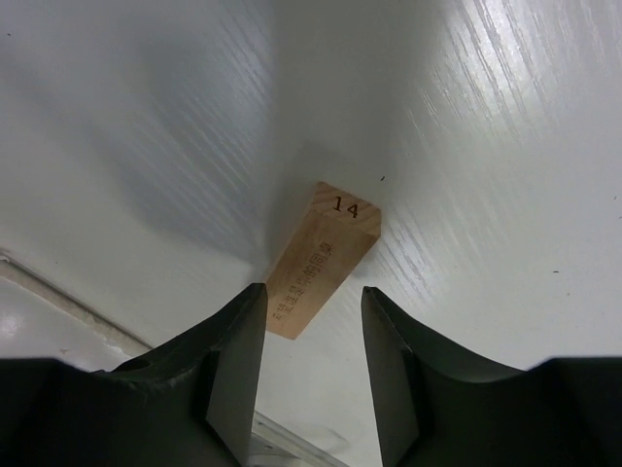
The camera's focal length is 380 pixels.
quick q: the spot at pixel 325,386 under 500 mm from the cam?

yes

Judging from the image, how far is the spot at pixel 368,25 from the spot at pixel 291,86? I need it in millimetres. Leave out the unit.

26

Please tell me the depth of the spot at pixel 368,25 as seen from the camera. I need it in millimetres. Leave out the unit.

93

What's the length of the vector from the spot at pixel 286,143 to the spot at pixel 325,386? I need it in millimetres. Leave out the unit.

166

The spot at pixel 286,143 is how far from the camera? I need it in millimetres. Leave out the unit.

118

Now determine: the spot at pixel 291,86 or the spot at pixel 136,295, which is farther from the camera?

spot at pixel 136,295

